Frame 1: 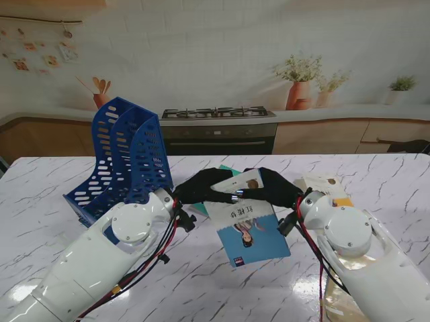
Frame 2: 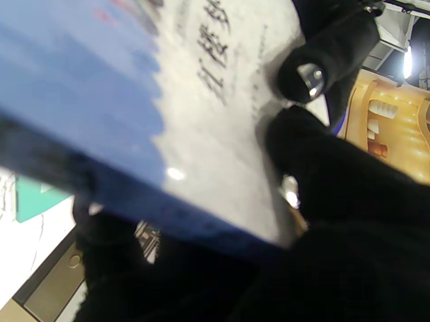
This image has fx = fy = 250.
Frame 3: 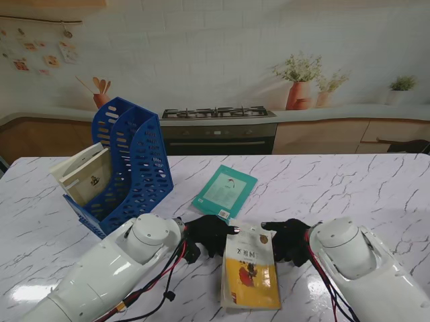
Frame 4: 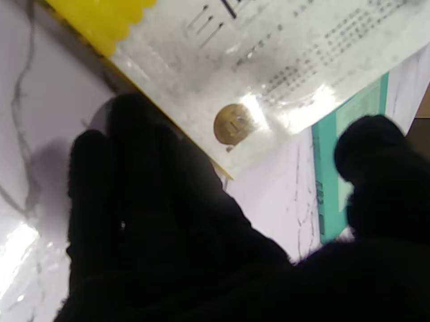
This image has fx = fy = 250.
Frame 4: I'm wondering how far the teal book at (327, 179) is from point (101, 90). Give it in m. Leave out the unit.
0.236

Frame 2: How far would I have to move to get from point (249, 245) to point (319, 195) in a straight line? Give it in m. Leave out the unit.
0.024

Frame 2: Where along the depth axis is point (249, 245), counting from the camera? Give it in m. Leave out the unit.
0.072

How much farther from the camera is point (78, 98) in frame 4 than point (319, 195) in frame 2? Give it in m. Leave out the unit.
0.027

